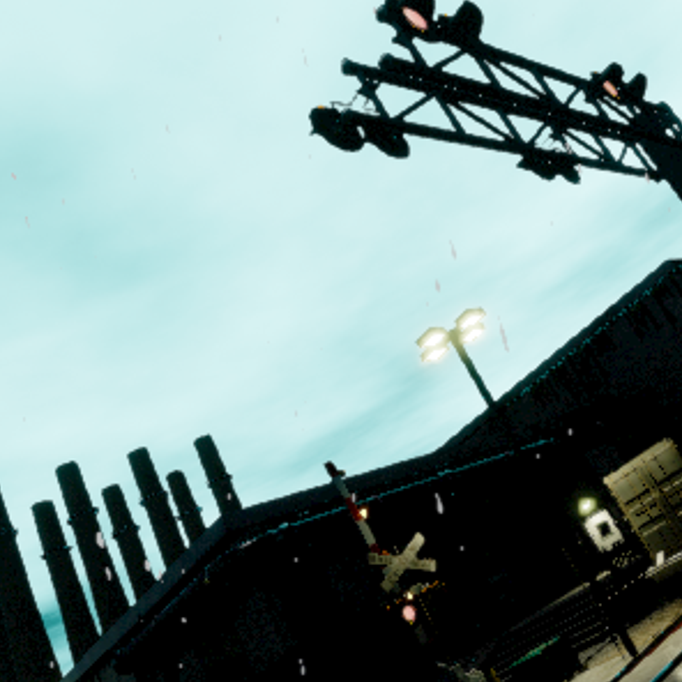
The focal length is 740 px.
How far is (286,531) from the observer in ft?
100

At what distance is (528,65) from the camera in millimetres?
10008

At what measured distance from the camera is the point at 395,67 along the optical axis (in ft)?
25.0

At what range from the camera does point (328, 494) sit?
1321 inches

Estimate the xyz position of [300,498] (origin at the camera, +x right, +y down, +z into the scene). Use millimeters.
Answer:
(-1369, 6696, 32694)

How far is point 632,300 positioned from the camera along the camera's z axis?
4710 cm

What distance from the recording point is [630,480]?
64.1ft

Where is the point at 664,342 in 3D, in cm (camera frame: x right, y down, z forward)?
(2204, 1, 4675)

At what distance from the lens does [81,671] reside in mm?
42230

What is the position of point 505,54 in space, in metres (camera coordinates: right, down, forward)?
(2.30, -3.92, 9.64)

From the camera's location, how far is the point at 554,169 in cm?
1171

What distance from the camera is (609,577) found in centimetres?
2726
